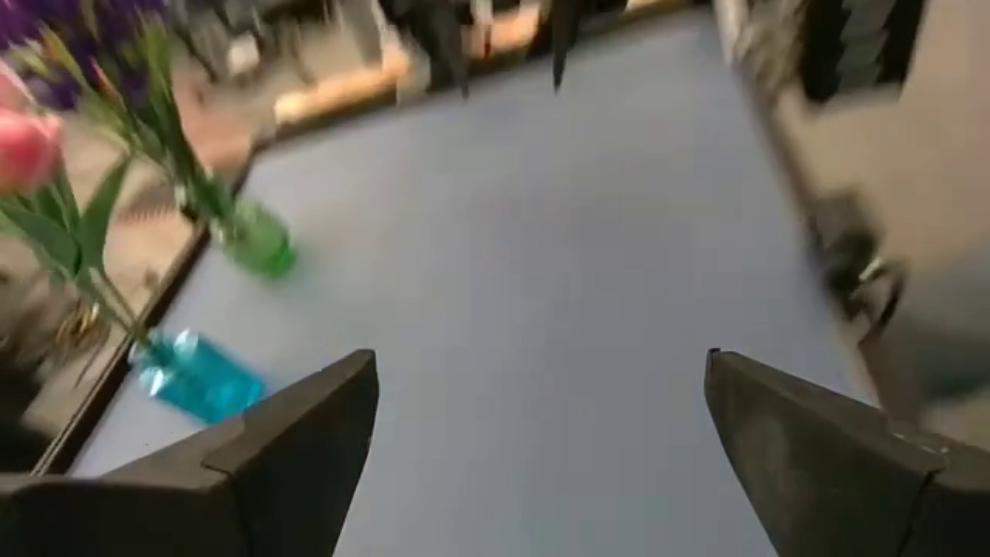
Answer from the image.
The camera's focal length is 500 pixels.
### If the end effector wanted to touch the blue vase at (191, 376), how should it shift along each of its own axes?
27.1 centimeters to the left, 16.2 centimeters down, 27.0 centimeters forward

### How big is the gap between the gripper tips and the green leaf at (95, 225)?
35.2 centimeters

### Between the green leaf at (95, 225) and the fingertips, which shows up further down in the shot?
the fingertips

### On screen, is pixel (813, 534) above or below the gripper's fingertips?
below

